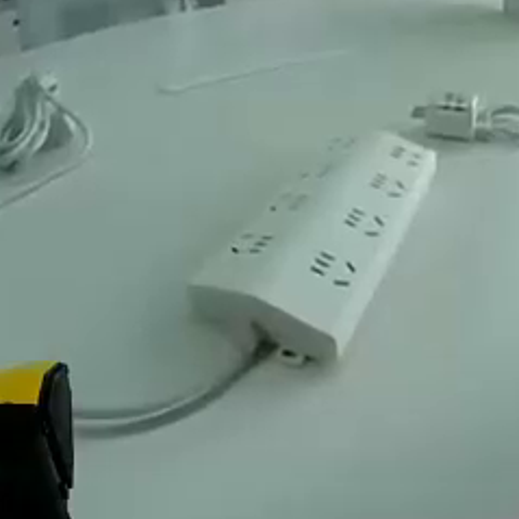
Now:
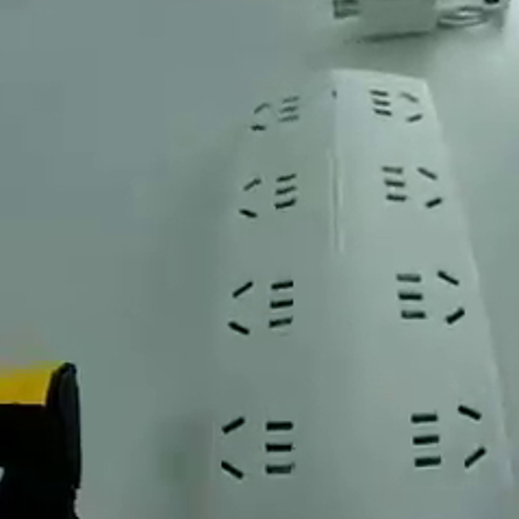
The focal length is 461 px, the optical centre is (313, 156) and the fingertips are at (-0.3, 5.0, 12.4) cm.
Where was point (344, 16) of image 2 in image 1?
[416, 117]
